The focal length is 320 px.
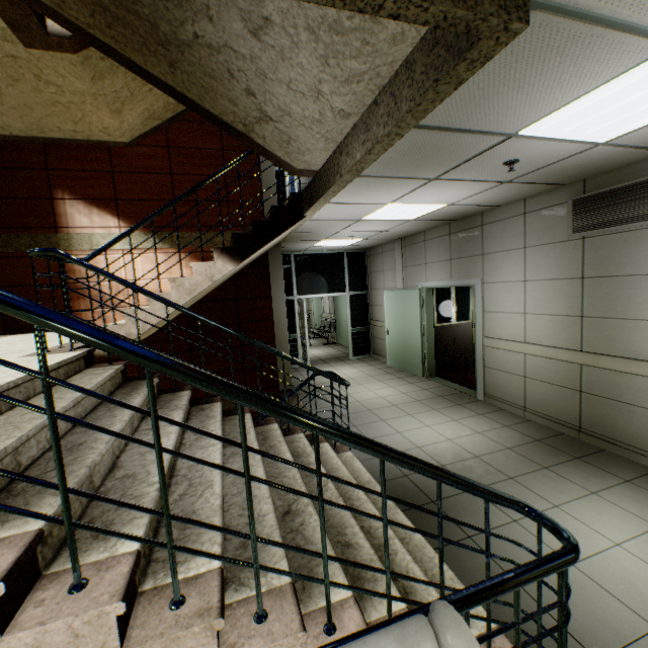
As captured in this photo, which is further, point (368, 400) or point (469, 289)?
point (469, 289)

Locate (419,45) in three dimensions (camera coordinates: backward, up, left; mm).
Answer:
(-1784, 1536, -527)

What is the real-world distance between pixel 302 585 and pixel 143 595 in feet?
2.47

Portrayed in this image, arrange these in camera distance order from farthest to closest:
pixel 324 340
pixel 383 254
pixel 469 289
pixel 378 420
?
pixel 324 340
pixel 383 254
pixel 469 289
pixel 378 420

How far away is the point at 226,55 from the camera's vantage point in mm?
2383

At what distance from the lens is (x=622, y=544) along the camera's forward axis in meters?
2.59

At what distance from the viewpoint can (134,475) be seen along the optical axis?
180 cm

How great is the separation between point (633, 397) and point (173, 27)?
5638 millimetres

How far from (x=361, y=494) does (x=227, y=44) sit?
367cm

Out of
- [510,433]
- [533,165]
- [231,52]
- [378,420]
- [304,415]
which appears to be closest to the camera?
[304,415]

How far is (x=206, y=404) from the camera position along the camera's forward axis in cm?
345

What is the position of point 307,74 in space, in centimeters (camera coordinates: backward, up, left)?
(-221, 170, 11)

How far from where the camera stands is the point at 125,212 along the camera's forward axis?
6.12m

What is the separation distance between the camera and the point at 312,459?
10.5 ft

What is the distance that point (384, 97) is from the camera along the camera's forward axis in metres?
2.18

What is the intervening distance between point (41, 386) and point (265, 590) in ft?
6.96

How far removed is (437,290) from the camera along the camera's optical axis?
299 inches

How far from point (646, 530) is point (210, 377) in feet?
12.5

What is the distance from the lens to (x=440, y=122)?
2.27m

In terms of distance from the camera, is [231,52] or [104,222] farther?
[104,222]

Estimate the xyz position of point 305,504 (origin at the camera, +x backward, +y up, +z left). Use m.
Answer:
(-2.26, -1.26, 0.13)

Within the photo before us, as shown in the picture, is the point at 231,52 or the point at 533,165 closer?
the point at 231,52

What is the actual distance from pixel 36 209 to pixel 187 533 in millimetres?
6762
